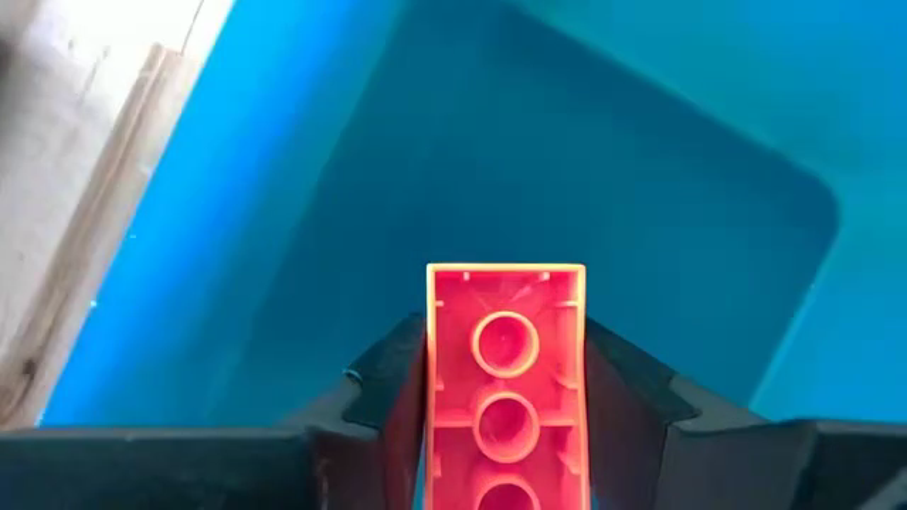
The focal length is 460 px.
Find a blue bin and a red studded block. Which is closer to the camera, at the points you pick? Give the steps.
Blue bin: pixel (411, 133), depth ≈ 14.6 cm
Red studded block: pixel (505, 415), depth ≈ 9.1 cm
Compare the depths: 9.1 < 14.6
Closer to the camera: red studded block
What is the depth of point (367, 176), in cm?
14.6
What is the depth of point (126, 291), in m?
0.143
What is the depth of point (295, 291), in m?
0.147
